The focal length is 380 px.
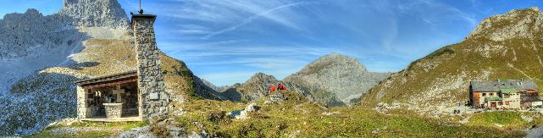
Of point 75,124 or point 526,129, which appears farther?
point 75,124

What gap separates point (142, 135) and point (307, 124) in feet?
33.9

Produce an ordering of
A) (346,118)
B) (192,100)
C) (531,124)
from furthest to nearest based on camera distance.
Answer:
(192,100) > (531,124) > (346,118)

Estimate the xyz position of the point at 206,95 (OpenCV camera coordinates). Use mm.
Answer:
(-13289, 5449, 79257)

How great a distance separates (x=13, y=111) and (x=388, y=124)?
84.6 meters

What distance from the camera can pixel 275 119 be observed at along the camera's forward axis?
27.8 meters

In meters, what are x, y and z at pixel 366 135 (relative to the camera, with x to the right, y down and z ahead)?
(5.72, 3.98, 22.53)

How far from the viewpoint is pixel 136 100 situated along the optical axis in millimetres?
40873

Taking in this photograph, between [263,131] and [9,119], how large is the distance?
7673cm

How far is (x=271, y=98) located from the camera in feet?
130

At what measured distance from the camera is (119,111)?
3588cm

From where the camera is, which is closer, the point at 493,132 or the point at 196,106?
the point at 493,132

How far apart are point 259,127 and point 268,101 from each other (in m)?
12.7

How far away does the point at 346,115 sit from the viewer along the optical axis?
30.3 meters

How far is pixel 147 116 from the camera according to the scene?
3079 cm

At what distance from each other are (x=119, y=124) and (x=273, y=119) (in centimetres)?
1336

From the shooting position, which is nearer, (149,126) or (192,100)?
(149,126)

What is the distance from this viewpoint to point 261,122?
2646 centimetres

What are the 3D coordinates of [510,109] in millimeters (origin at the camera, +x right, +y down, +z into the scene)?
(50140, 8560, 76982)

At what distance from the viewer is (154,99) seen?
30908 millimetres

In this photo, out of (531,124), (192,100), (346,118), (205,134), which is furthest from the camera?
(192,100)

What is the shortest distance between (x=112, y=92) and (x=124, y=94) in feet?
4.18

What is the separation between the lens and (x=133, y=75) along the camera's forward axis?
3541cm
